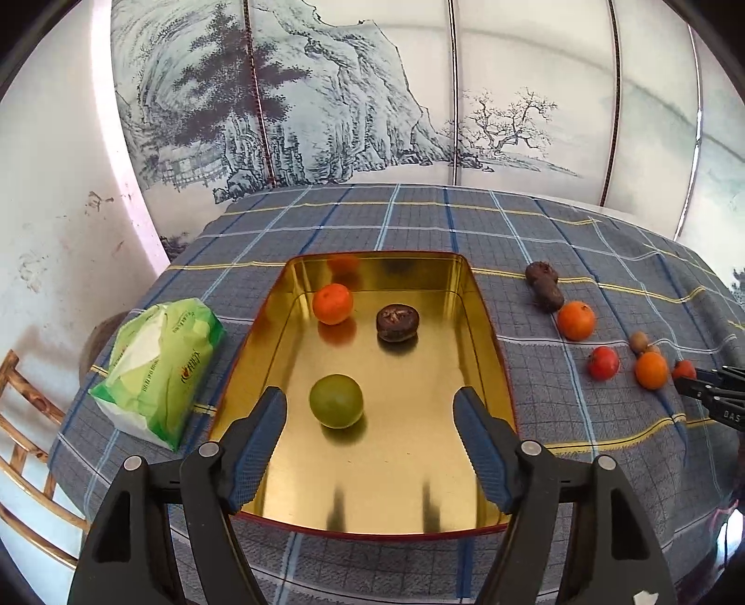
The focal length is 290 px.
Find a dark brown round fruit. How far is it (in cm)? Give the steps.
Location: (396, 322)
Edge pixels: (375, 322), (418, 322)
Size in the image = 418 - 375 = 43 px
True size ≈ 3.7 cm
Depth = focal length · true size / size in the image = 290 · 3.7 / 43 = 25.0 cm
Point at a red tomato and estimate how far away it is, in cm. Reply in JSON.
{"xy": [604, 362], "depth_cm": 18.5}
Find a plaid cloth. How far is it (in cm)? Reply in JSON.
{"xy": [484, 230], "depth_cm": 41.0}
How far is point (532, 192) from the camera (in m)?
0.665
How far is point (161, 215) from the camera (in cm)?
72.4
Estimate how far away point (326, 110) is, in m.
0.568
